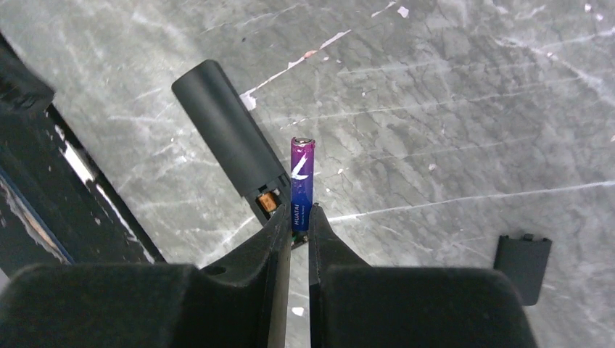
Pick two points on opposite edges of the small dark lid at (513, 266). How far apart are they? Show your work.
Physical size ≈ 4.0 cm
Edge pixels: (494, 261), (544, 274)
Apparent size = sqrt((544 - 494)^2 + (274 - 261)^2) = 52 px
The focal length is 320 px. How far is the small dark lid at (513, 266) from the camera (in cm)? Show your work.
Distance from the camera = focal length * physical size / apparent size = 320 * 4.0 / 52 = 24.6 cm
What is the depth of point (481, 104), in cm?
22.4
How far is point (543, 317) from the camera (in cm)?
25.8
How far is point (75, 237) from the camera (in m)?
0.259
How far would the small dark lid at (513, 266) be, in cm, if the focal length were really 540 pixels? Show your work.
Distance from the camera = focal length * physical size / apparent size = 540 * 4.0 / 52 = 41.5 cm
